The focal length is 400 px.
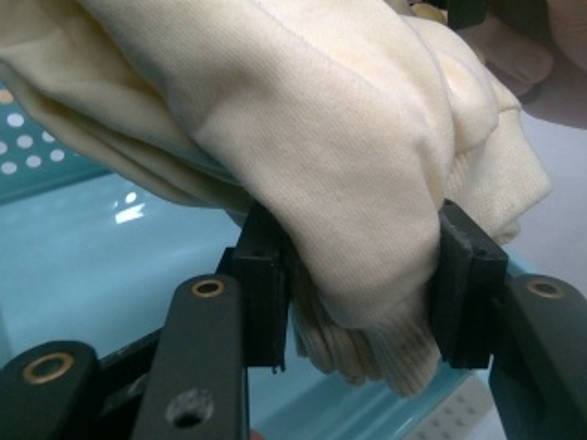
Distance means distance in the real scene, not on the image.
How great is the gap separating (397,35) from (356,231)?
4.3 cm

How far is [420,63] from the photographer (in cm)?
8.4

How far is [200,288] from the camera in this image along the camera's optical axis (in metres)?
0.074

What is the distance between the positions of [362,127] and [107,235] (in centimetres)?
25.4

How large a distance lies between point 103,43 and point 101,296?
206 millimetres

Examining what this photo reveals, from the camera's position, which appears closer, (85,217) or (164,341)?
(164,341)

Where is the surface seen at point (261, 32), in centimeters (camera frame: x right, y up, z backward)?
(-0.6, 3.4, -7.1)

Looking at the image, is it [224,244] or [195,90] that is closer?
[195,90]

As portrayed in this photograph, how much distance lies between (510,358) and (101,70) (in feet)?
0.328

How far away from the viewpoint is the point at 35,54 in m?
0.088

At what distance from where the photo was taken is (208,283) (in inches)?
2.94

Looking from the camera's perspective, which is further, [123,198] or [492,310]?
[123,198]

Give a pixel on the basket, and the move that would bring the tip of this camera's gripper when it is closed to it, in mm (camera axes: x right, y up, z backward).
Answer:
(39, 239), offset (-188, -11, -166)

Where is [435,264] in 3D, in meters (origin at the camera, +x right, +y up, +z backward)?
(0.032, -0.010, -0.088)

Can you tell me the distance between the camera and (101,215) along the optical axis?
11.59 inches

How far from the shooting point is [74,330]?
0.240 m

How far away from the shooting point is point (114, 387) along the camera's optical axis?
67mm

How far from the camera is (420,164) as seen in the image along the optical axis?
0.083 m
